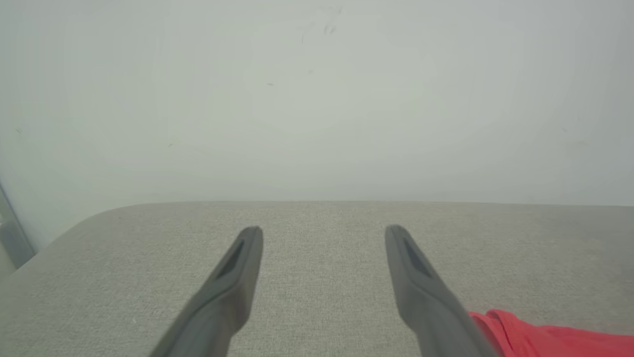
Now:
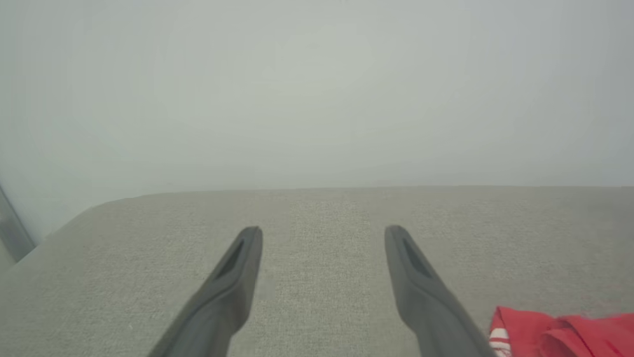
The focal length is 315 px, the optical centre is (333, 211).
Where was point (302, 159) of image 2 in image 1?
[295, 173]
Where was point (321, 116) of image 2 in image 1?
[314, 134]
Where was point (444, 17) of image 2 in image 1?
[428, 48]
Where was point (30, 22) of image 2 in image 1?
[44, 40]
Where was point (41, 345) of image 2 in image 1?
[51, 336]
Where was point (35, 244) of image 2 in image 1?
[35, 251]
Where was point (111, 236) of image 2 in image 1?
[115, 241]
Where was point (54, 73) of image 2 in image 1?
[64, 87]
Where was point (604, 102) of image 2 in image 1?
[576, 127]
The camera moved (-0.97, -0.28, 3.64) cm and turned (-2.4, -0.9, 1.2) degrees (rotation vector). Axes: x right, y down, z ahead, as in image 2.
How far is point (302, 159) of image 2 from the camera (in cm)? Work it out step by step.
Same point in image 1: (295, 173)
Lens distortion: small
Without the rotation = (295, 173) rotated by (2.4, 0.9, -1.2) degrees = (299, 160)
Parallax in x = 299 - 302 = -3 px, too small to triangulate
Estimated depth: about 62.8 cm
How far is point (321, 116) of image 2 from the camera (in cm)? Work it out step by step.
Same point in image 1: (314, 134)
Lens distortion: small
Without the rotation = (314, 134) rotated by (2.4, 0.9, -1.2) degrees = (317, 120)
Parallax in x = 317 - 321 = -4 px, too small to triangulate
Estimated depth: about 58.3 cm
